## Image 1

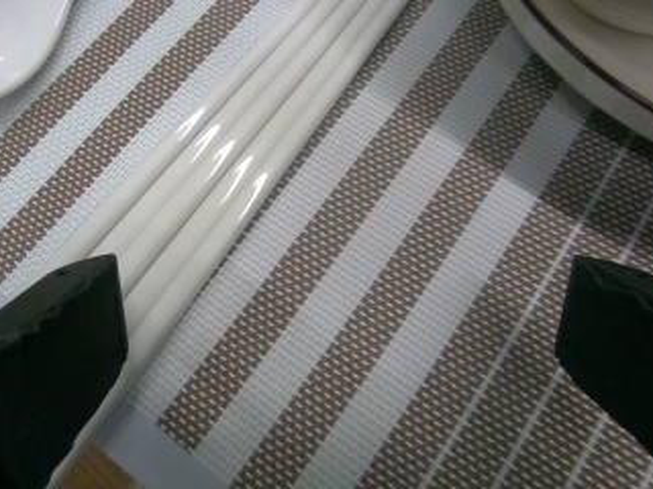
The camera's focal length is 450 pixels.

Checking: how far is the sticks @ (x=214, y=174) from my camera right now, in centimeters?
11.7 cm
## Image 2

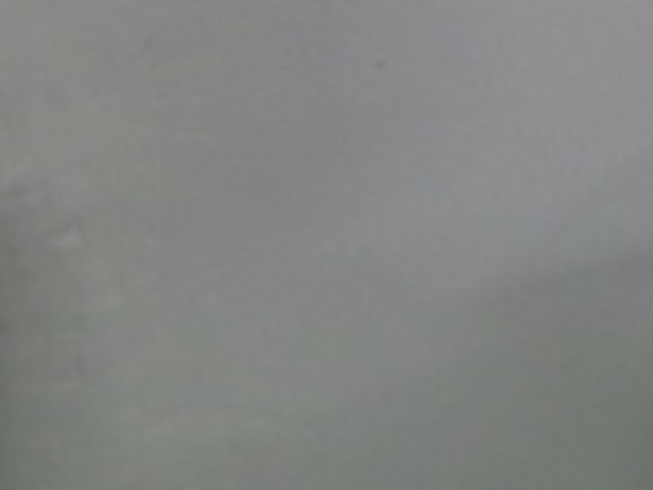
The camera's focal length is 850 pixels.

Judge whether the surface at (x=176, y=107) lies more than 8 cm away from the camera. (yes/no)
yes
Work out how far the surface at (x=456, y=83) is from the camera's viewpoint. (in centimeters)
11.1 cm
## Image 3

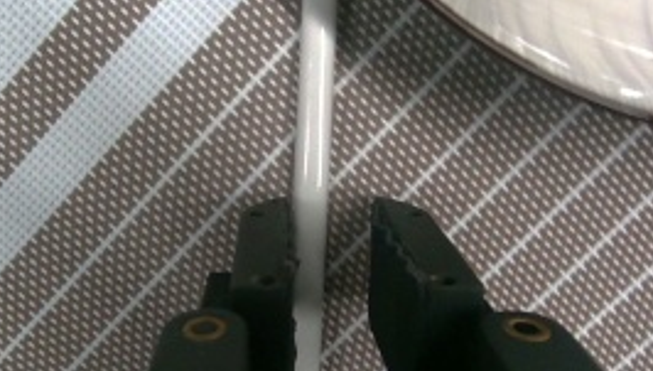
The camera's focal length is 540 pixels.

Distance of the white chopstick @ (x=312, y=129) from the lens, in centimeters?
10.4 cm
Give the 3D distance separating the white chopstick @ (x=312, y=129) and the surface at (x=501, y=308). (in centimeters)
5.7 cm
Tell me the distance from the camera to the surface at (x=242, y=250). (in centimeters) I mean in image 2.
10.5 cm
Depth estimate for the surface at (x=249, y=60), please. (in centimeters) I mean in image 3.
10.4 cm
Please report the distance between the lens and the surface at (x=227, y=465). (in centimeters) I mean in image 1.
10.0 cm
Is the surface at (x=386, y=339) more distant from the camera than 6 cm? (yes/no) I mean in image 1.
yes
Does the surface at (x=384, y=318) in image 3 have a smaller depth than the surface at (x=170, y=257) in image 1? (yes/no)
yes
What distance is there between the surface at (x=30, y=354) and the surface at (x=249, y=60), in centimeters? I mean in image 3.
7.8 cm
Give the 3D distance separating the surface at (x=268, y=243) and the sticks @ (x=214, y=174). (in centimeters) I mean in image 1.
2.4 cm
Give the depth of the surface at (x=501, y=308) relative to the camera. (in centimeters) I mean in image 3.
11.8 cm
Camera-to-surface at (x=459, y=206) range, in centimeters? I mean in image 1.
11.9 cm
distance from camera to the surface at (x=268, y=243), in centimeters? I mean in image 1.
11.5 cm
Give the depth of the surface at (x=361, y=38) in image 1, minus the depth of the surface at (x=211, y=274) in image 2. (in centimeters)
2.6 cm
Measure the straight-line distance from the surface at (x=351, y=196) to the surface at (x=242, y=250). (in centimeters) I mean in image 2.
1.5 cm
